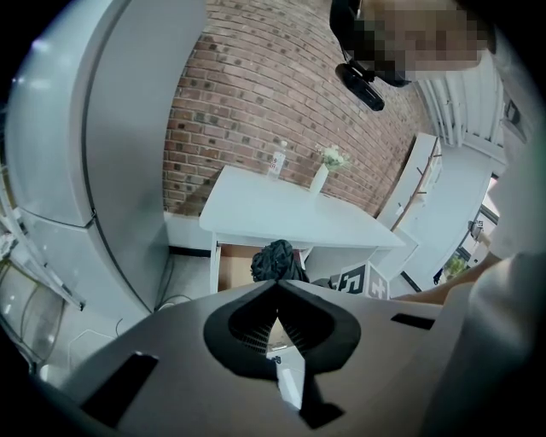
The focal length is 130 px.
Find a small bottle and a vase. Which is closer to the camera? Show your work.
Small bottle: at (275, 166), depth: about 66.0 cm
Vase: at (319, 179), depth: about 75.6 cm
Comparison: 66.0 < 75.6
Answer: small bottle
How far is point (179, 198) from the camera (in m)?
0.716
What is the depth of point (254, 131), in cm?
64.4
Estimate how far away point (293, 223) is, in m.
0.364
